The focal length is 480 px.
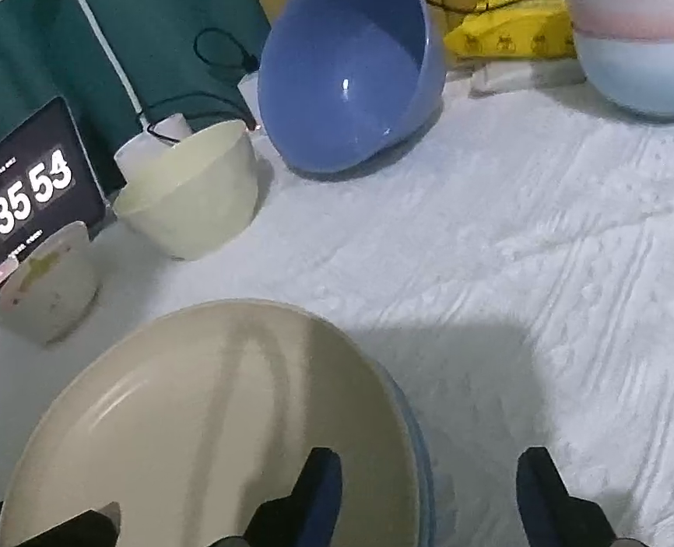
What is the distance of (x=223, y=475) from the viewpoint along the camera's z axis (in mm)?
177

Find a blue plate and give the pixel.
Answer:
(424,502)

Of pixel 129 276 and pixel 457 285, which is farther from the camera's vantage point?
pixel 129 276

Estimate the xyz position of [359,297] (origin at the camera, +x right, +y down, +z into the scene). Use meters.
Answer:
(0.011, 0.012, 0.246)

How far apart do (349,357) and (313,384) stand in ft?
0.080

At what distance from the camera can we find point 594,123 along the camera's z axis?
28.6cm

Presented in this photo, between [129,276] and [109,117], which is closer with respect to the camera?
[129,276]

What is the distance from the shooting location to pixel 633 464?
0.404ft

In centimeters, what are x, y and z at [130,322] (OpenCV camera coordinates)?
(-15.7, 3.2, 33.6)

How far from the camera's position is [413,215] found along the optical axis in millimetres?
283

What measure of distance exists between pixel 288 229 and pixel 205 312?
12.9 cm

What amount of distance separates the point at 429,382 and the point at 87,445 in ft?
0.561

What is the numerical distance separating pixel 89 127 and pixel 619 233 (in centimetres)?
58.2

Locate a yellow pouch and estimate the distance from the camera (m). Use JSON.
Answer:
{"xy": [514, 31], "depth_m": 0.352}

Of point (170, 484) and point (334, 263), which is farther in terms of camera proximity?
point (334, 263)

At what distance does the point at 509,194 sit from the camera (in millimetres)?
260

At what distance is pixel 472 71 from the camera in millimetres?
407

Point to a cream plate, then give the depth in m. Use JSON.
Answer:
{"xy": [202, 447], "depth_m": 0.191}

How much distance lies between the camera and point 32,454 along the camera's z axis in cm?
19.2

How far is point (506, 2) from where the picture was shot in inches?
14.12
